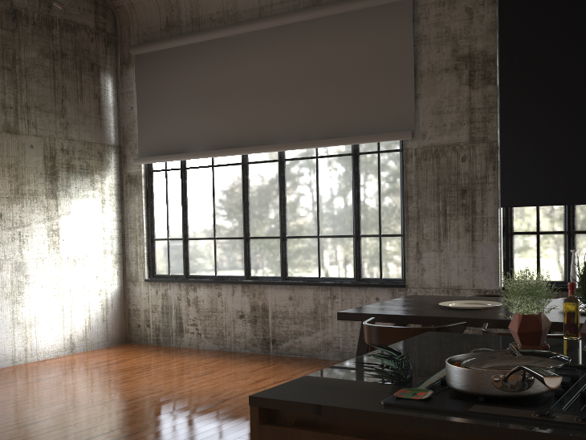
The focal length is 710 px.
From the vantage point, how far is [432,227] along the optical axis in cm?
839

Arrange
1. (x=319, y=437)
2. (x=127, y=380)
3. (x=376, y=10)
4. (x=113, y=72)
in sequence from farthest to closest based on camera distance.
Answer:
(x=113, y=72) → (x=376, y=10) → (x=127, y=380) → (x=319, y=437)

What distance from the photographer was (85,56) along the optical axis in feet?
34.6

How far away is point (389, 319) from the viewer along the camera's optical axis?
5.60 m

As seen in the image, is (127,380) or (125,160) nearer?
(127,380)

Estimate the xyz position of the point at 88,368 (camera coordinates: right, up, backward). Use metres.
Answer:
(-2.58, -1.88, -8.92)

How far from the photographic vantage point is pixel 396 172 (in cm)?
875

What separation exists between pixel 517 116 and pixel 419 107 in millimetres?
1164

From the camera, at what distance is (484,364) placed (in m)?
1.68

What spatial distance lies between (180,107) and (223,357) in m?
3.65

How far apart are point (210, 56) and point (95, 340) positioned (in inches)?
175

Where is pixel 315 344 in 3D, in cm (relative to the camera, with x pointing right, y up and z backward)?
(29, -164, -924)

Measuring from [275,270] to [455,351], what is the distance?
7361 mm

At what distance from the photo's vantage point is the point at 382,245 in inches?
348

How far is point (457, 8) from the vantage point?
27.1ft

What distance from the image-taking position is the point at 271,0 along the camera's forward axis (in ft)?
31.5

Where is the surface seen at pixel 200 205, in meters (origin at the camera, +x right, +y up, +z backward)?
(-1.35, 0.20, -10.40)

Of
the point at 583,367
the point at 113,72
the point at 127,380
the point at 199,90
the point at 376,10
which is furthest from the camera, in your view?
the point at 113,72

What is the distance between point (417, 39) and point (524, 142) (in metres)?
1.79

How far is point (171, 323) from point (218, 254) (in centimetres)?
132

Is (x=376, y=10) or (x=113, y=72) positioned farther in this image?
(x=113, y=72)

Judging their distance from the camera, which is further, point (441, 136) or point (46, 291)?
point (46, 291)

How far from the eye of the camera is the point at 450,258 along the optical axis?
27.1 feet
